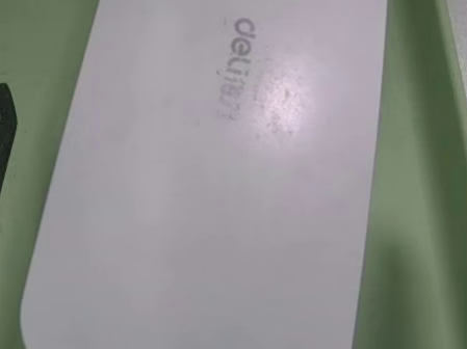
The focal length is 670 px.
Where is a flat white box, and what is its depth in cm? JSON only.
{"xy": [216, 135], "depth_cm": 12.9}
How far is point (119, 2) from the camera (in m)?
0.138
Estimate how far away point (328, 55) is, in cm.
13.8
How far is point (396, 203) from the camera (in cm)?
16.2
